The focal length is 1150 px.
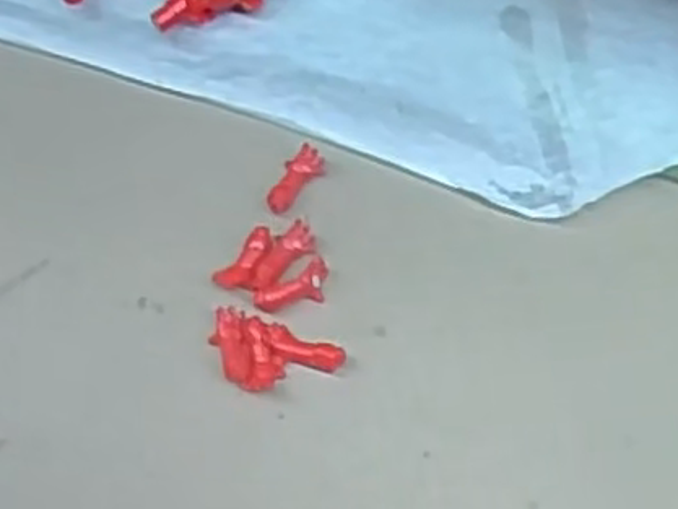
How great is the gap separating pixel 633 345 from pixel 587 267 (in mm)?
26

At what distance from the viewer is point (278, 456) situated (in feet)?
1.014

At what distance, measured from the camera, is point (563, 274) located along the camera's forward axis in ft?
1.079

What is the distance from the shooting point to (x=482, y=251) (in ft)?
1.097

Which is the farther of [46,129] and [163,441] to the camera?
[46,129]

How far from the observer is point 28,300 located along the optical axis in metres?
0.332

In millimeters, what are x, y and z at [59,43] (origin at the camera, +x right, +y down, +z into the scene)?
(-88, -67, 367)

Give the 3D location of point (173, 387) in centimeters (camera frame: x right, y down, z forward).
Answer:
(-4.6, 3.7, 31.8)

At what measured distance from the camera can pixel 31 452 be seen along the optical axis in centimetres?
31.4

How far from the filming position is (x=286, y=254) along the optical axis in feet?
1.091

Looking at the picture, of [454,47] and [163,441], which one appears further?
[454,47]

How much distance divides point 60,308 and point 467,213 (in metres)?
0.121

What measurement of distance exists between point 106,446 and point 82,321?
0.125 ft

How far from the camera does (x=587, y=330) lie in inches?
12.66

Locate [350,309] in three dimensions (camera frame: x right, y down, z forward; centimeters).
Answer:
(0.3, 1.6, 32.8)

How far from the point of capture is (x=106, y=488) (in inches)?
12.11

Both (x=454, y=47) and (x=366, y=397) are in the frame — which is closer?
(x=366, y=397)

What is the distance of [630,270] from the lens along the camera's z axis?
0.327m

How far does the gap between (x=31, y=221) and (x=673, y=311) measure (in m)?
0.189

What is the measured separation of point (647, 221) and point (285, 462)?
126 mm

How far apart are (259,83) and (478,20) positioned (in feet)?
0.232
